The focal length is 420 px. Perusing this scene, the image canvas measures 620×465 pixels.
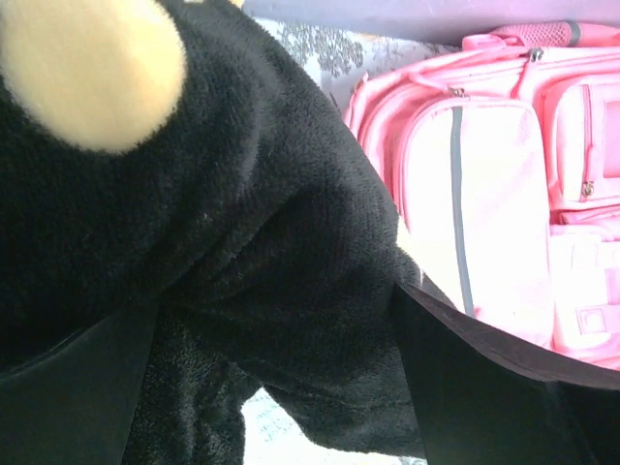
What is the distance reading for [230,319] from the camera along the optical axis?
129mm

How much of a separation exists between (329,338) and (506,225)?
0.274 meters

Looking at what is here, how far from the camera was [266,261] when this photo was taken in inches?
4.70

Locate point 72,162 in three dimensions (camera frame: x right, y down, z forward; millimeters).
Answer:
(-52, -15, 88)

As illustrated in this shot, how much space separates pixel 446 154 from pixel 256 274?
255 mm

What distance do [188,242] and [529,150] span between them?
1.122ft

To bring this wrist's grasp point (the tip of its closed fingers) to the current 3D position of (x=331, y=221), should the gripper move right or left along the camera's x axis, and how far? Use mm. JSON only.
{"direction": "right", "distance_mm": 19}

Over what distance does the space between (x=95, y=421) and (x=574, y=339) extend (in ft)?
1.345

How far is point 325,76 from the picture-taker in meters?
0.357

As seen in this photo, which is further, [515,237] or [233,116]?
[515,237]

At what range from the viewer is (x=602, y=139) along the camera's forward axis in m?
0.379

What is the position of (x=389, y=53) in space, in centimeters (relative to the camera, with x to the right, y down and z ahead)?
(7.3, -16.4, 38.8)

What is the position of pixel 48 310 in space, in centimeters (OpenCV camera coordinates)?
(-6.1, 1.8, 9.3)

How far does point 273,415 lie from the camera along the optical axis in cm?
32.1

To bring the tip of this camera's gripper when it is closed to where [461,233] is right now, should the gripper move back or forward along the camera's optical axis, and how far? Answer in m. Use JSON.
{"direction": "forward", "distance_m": 0.190}

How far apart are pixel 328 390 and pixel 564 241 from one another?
32.7 cm

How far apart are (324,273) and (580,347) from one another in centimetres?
36.5

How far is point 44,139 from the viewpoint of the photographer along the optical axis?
85mm

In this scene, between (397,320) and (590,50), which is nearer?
(397,320)

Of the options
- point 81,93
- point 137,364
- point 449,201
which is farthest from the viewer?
point 449,201

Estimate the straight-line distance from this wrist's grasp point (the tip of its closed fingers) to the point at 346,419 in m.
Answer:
0.057

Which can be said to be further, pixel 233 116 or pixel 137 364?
pixel 137 364

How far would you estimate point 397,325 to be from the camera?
0.143 metres

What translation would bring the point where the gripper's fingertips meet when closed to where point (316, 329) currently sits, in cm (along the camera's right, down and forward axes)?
(1.4, 1.0, -1.8)

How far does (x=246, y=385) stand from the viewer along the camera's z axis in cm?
16.3

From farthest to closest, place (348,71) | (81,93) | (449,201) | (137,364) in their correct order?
(348,71) → (449,201) → (137,364) → (81,93)

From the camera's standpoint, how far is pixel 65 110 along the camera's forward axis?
8.4 cm
